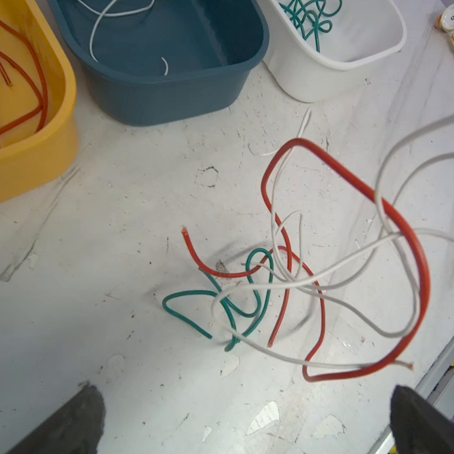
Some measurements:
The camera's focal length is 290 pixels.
Quick check: is the end effector to the left of the blue tray at pixel (204,29)?
nope

Up or down: which image direction moves the gripper away from the blue tray at pixel (204,29)?
down

